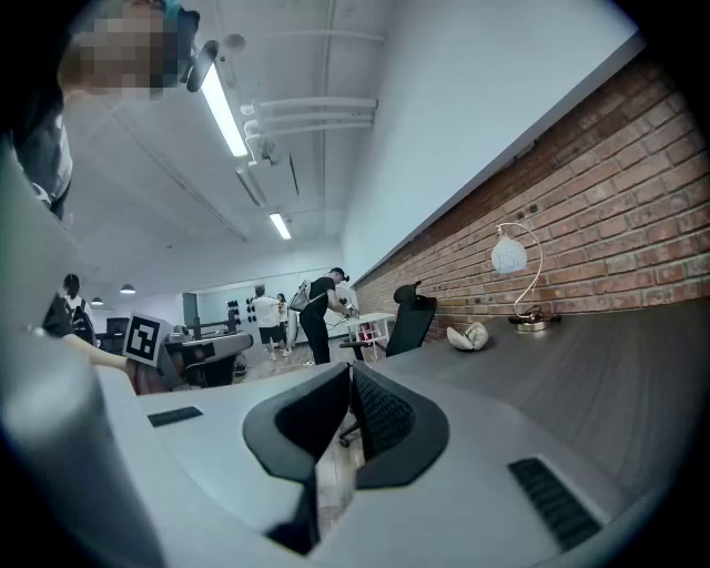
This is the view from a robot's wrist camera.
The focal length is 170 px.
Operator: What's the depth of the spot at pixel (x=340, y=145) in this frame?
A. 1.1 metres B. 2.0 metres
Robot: B
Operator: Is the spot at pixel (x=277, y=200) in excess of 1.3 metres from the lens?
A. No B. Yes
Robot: B
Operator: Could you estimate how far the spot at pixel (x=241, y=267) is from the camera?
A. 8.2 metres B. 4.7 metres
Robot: B
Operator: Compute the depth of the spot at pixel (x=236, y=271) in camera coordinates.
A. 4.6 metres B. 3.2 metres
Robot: A
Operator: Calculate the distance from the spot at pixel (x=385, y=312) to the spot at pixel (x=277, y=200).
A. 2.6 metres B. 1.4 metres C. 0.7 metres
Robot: A
